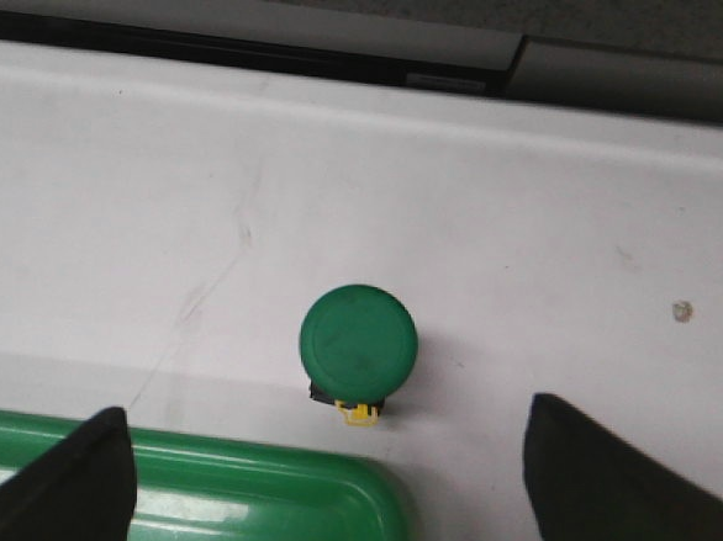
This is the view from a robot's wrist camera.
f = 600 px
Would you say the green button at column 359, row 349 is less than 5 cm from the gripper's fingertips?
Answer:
Nope
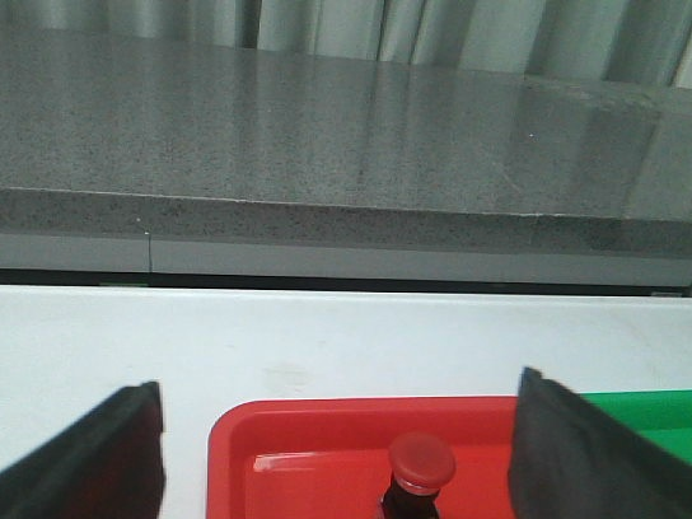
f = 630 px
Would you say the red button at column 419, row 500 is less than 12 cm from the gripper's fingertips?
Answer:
Nope
